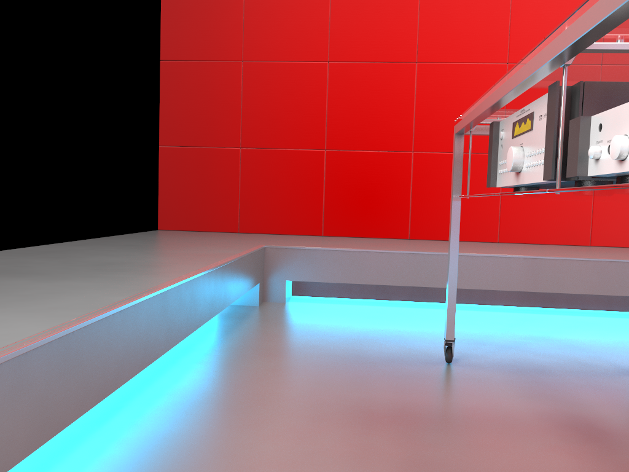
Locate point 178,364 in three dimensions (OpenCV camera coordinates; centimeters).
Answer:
(-37, 35, 148)

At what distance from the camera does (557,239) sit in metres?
3.06

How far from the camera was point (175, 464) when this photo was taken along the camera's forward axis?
924 mm

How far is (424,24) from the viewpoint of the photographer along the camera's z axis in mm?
3054

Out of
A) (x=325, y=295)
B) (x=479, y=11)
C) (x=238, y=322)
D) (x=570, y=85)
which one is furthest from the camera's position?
(x=479, y=11)

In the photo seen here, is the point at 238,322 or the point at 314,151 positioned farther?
the point at 314,151

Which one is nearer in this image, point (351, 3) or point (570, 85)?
point (570, 85)

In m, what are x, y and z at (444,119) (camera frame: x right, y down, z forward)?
(0.73, -0.66, 3.08)

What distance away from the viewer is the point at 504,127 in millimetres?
1132

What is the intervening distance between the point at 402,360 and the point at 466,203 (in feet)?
5.62

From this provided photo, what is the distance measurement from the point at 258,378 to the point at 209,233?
1803 mm

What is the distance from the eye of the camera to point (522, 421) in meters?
1.16

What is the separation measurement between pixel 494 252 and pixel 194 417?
1.69 m

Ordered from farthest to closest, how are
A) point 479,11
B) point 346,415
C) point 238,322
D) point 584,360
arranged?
point 479,11 → point 238,322 → point 584,360 → point 346,415

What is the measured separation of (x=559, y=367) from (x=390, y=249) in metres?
0.94

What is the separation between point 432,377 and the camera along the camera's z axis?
144 cm

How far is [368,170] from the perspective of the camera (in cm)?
313

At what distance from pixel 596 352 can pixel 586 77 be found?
3.62 ft

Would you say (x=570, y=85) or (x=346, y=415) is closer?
(x=570, y=85)

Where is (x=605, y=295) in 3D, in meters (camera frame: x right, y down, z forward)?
(1.32, 0.27, 2.47)

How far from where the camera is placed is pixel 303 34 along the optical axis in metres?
3.12

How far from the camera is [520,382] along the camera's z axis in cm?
142

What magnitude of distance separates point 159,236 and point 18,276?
4.67 ft
